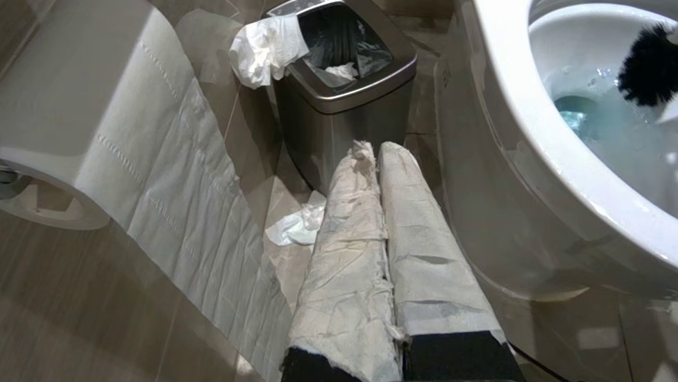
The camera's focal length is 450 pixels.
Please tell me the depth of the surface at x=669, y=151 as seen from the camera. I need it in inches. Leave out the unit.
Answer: 22.5
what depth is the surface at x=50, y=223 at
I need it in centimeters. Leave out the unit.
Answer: 20.8
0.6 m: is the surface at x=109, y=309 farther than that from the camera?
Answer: Nope.
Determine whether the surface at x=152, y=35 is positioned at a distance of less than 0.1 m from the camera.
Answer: Nope.
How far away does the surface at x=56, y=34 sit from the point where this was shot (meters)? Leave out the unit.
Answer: 0.192
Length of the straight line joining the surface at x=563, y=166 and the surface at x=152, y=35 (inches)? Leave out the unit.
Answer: 13.5
